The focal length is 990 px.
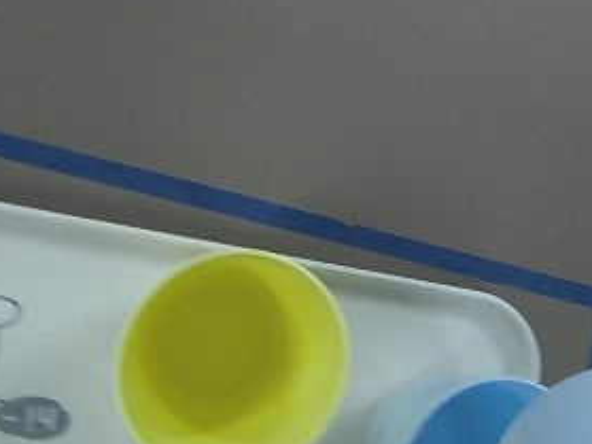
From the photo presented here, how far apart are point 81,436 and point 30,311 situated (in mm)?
52

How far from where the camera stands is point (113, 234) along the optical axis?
1.348 ft

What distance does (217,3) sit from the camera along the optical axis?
42.5 cm

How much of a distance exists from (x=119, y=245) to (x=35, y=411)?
0.070m

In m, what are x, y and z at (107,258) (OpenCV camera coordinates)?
(-0.074, 0.014, 0.410)

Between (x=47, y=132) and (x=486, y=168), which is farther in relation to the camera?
(x=486, y=168)

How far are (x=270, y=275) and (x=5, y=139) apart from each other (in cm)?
11.8

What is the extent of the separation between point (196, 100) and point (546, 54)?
16.4 cm

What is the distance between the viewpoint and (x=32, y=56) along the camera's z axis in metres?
0.411

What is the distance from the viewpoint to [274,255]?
387 mm

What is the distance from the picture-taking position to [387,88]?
0.437 meters

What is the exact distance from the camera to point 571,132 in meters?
0.452

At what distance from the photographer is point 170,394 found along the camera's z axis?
0.408 m

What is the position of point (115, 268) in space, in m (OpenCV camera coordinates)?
(-0.071, 0.018, 0.411)

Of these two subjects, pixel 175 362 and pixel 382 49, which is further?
pixel 382 49

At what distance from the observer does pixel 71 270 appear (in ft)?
1.340

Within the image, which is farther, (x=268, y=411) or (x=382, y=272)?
(x=382, y=272)

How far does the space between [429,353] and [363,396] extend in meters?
0.034

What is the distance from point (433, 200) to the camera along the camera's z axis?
0.439 metres

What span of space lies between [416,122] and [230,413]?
14.7 cm

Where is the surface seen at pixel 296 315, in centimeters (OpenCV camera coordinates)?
(0.0, 3.6, 39.7)
